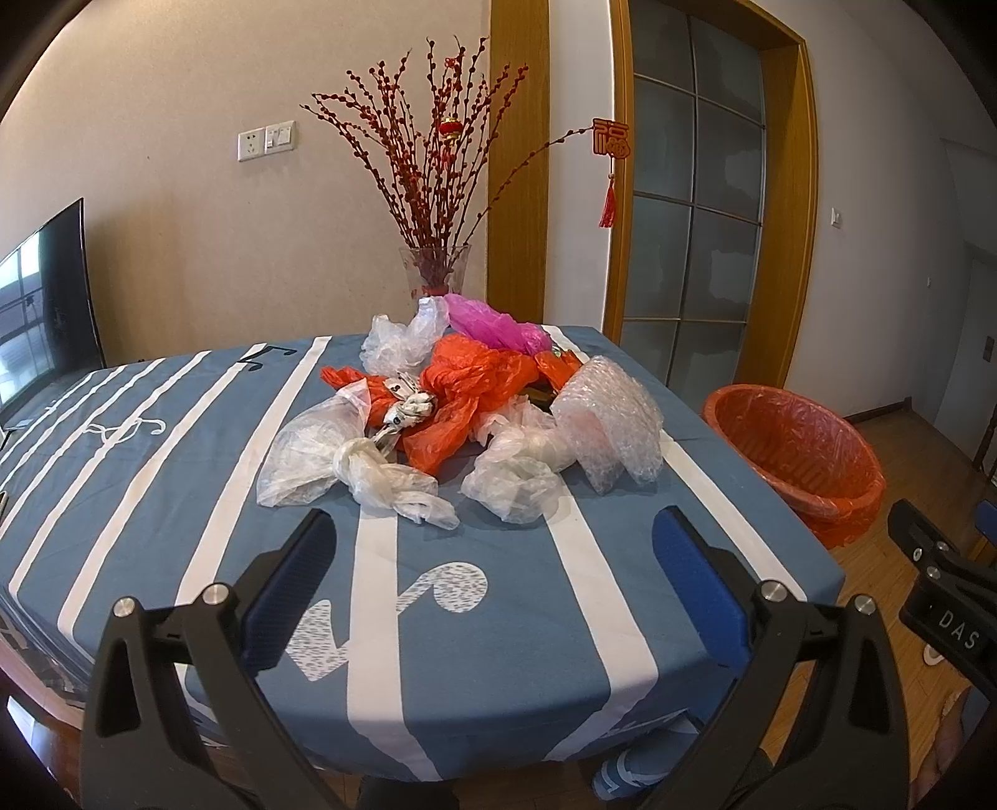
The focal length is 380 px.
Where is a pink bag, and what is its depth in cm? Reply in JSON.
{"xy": [493, 324], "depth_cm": 35.5}
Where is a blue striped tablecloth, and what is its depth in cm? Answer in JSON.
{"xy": [187, 474], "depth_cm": 27.4}
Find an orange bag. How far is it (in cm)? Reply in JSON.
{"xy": [474, 387], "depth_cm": 31.0}
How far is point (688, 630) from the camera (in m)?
0.175
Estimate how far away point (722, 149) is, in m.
1.140
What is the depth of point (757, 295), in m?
1.454
